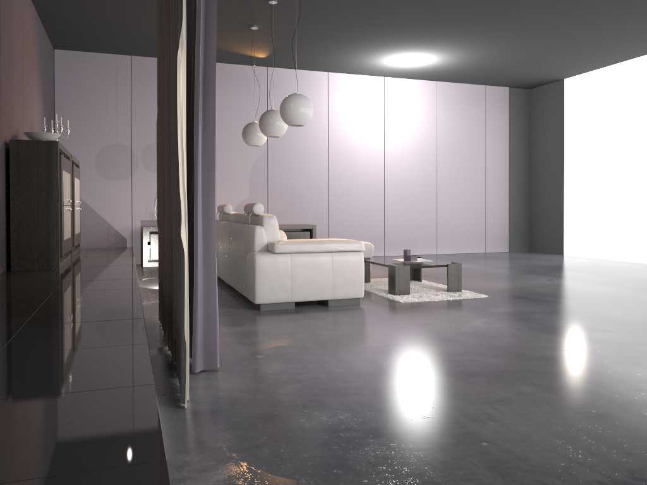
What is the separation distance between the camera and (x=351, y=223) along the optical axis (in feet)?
30.1

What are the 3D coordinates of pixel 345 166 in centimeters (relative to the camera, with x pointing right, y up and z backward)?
(36, 79, -912)

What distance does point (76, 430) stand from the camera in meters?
1.28

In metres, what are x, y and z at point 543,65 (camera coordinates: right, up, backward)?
(3.39, 2.30, -8.61)

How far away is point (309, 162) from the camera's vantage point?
8.92 m

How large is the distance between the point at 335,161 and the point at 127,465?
26.6 ft

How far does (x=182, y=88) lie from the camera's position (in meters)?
2.27

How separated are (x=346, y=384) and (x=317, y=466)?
82 cm

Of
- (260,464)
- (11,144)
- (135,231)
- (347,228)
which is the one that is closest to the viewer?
(260,464)

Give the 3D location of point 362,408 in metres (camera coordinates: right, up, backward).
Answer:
(0.16, -0.78, -2.25)

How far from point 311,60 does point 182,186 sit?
253 inches

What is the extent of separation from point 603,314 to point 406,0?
3661 mm

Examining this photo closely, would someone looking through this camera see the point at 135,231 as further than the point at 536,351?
Yes

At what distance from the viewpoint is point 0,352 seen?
1974mm

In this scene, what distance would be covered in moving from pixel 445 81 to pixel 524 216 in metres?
2.89

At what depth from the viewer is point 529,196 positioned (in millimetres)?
10368

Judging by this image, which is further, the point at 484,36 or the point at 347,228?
the point at 347,228

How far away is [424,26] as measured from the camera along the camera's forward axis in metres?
6.74

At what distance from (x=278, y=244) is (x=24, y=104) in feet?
10.0

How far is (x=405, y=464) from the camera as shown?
1762 mm

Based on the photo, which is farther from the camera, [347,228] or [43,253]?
[347,228]

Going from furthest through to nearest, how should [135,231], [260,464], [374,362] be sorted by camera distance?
[135,231] > [374,362] > [260,464]

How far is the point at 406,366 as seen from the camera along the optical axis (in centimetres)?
285
